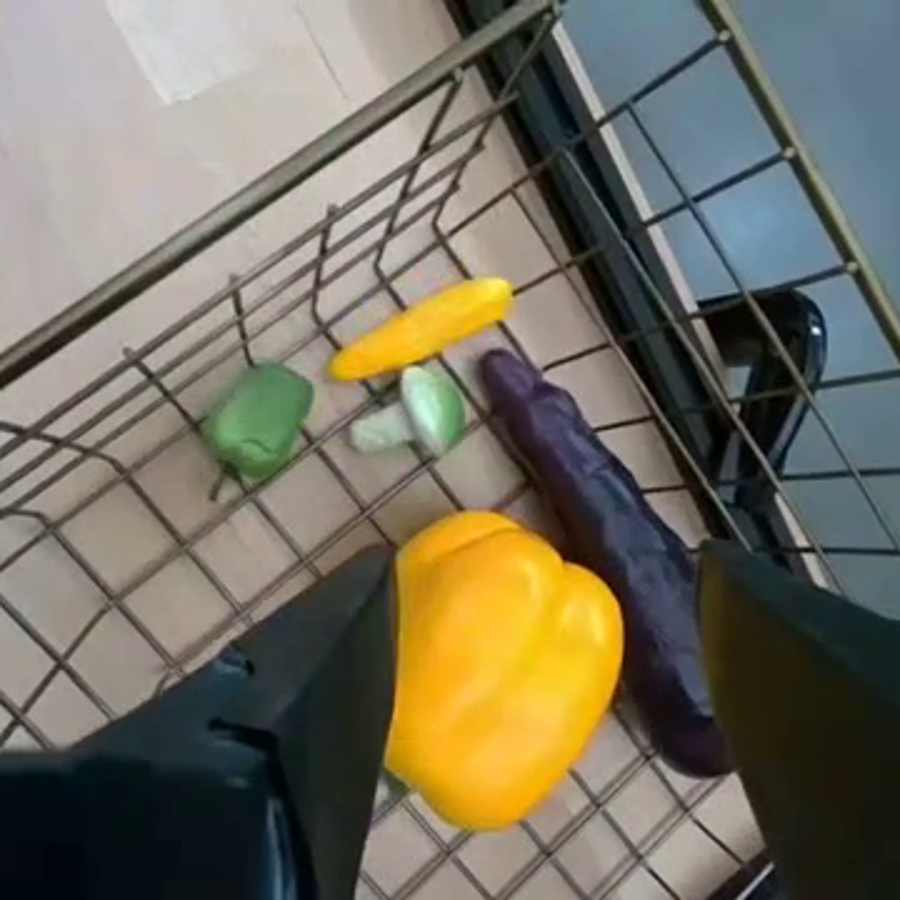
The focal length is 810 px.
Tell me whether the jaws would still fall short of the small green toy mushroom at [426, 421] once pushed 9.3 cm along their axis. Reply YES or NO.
YES.
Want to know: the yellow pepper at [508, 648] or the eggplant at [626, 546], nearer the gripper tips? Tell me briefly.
Should be the yellow pepper.
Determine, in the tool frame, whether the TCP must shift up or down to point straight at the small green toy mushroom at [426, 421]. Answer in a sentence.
The gripper should go down.
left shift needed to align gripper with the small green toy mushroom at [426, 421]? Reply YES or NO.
YES.
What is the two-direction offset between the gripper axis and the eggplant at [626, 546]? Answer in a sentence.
Move 4.3 cm to the right and 6.3 cm down.
